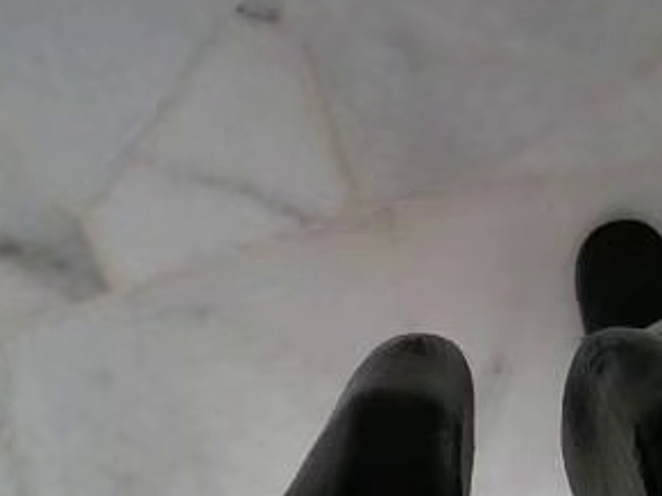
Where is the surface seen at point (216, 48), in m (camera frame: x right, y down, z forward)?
(-0.083, -0.148, 0.705)

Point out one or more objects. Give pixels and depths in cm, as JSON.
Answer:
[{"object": "pale marble floor", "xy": [175, 98], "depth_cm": 71.4}]

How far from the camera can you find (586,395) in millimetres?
89

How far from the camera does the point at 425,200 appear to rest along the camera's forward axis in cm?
66.5

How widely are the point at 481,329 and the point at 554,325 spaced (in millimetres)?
53

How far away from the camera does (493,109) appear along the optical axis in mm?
652

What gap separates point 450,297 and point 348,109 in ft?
0.514

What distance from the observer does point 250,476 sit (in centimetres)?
70.3

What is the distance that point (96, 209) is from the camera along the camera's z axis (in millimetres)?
732

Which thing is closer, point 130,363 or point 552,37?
point 552,37

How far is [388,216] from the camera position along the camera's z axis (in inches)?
26.46

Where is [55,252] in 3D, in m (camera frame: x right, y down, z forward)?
(-0.211, 0.004, 0.741)

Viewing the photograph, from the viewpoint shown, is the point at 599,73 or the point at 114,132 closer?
the point at 599,73

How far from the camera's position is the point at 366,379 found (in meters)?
0.095

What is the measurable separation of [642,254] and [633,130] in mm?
89

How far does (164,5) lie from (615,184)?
36.1cm

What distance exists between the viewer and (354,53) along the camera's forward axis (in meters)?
0.678
